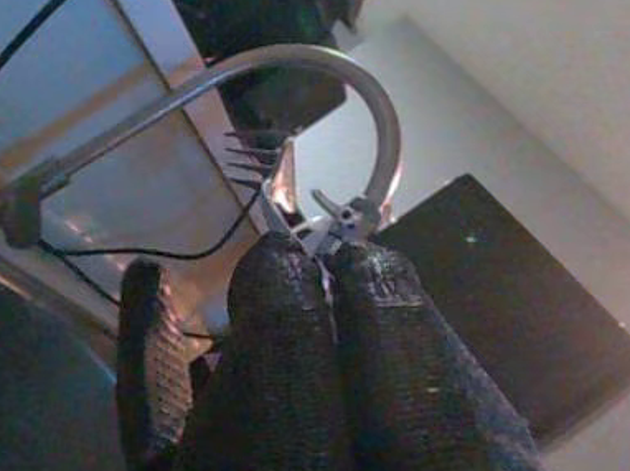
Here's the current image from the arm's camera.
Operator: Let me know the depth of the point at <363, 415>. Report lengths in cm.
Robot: ~6.5 cm
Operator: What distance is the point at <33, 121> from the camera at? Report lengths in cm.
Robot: ~53.7 cm
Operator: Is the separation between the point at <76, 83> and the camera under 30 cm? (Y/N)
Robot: N
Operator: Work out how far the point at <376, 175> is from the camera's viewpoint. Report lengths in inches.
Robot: ~19.9 in
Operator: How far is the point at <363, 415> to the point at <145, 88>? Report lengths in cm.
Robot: ~54.9 cm
